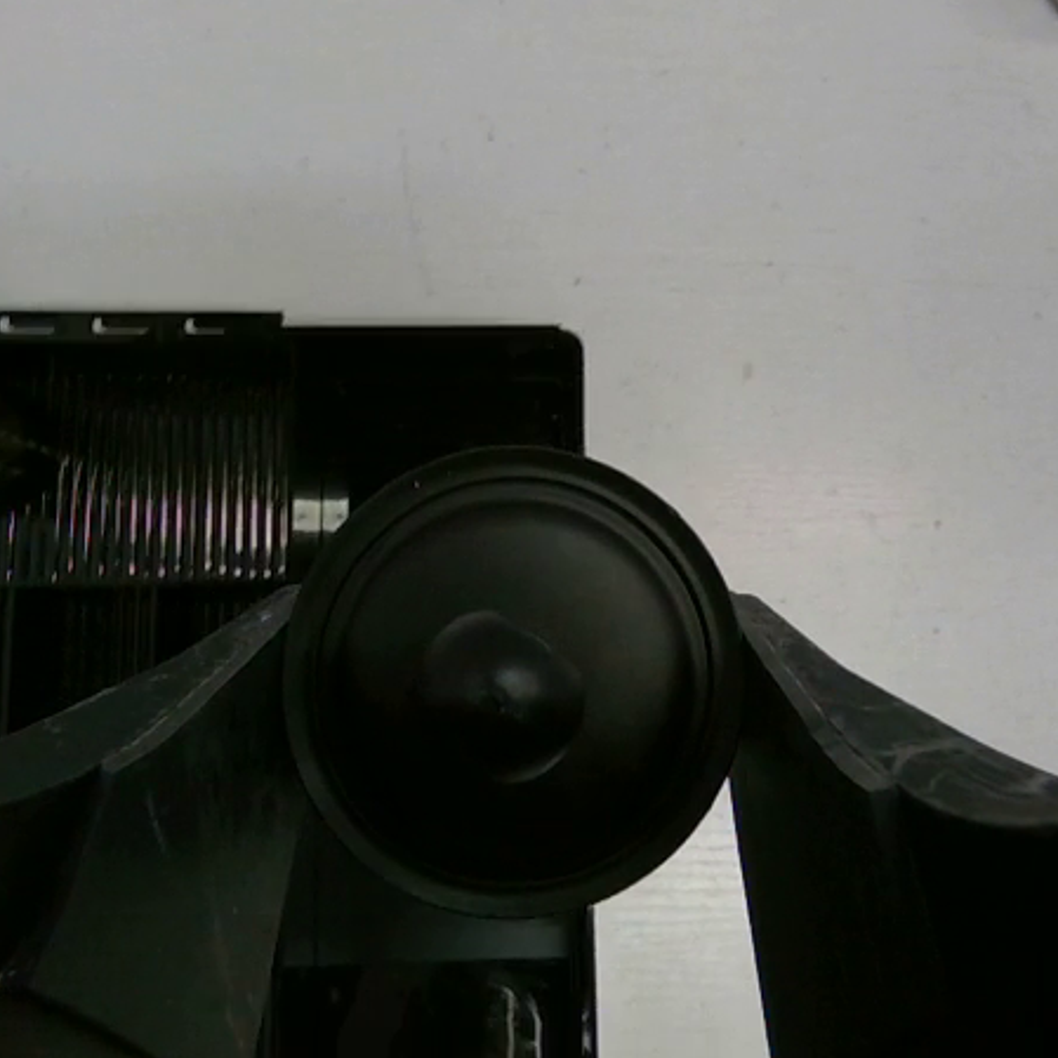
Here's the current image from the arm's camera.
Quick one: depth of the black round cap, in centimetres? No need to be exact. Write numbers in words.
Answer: eleven centimetres
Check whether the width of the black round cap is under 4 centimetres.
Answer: no
